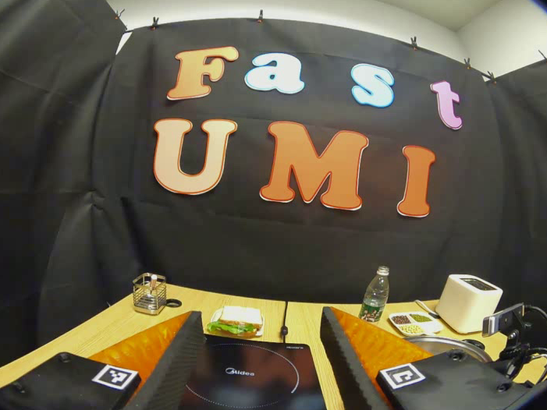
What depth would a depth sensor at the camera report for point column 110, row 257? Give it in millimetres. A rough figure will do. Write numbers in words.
eight hundred thirty-two millimetres
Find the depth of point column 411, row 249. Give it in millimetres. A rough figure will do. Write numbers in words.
eight hundred seventy-six millimetres
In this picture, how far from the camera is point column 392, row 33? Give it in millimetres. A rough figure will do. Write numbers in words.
eight hundred seventy millimetres
